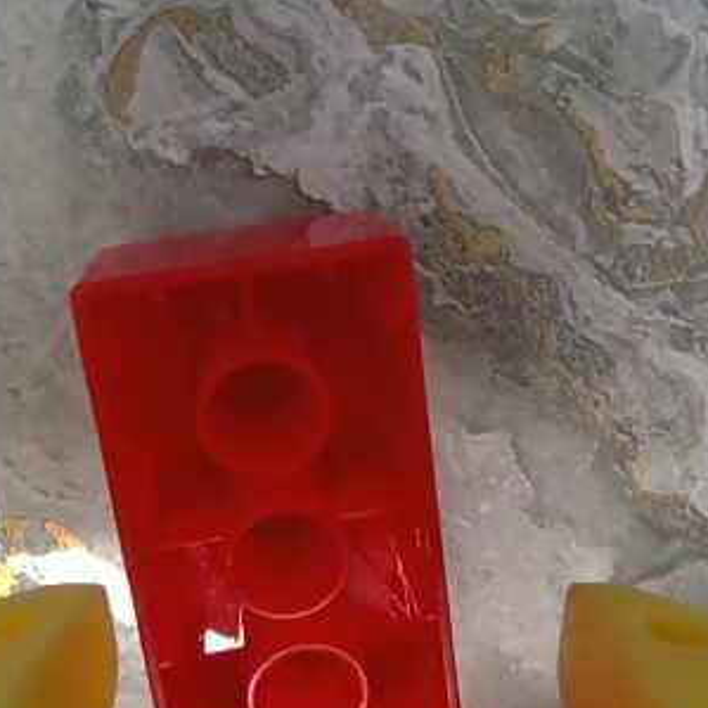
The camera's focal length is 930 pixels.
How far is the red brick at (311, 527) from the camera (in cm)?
9.6
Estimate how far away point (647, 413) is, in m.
0.119
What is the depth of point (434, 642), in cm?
10.2
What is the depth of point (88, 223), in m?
0.107
